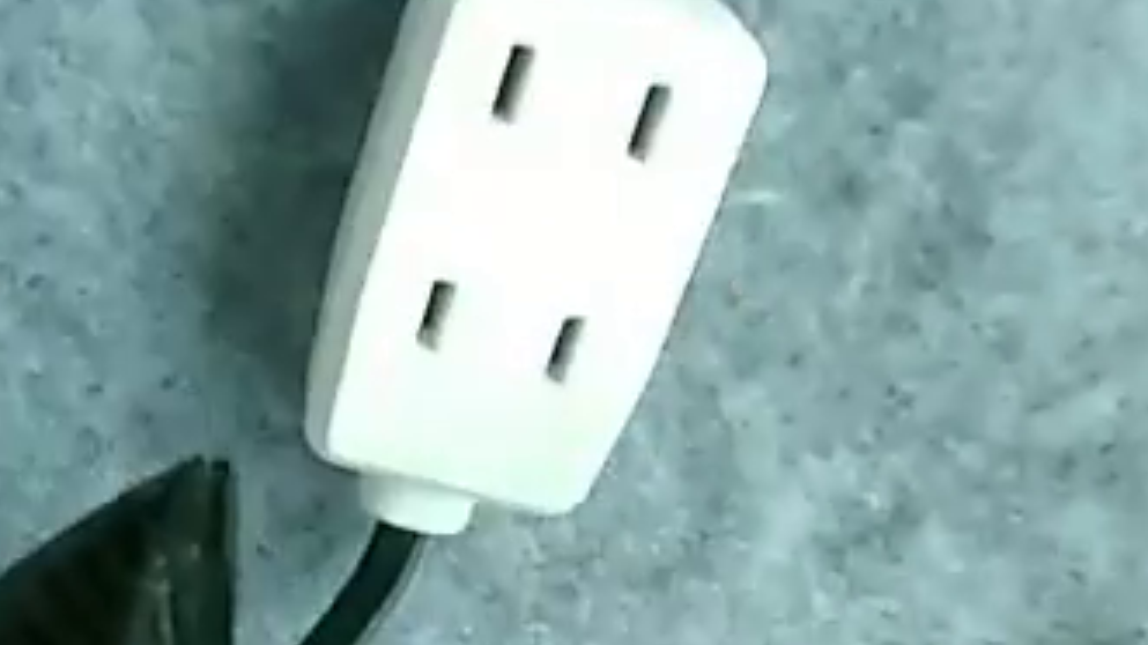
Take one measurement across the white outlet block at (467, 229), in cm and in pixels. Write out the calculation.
Physical size ~ 3.1 cm
Opposite edges: (352, 193), (682, 298)
Apparent size = sqrt((682 - 352)**2 + (298 - 193)**2) = 346 px
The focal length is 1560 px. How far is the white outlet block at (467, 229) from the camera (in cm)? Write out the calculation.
Distance from the camera = focal length * physical size / apparent size = 1560 * 3.1 / 346 = 14.0 cm
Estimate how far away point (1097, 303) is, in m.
0.164
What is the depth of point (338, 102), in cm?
15.0
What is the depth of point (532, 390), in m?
0.141
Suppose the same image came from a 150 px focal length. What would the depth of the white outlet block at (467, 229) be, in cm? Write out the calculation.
Distance from the camera = focal length * physical size / apparent size = 150 * 3.1 / 346 = 1.3 cm
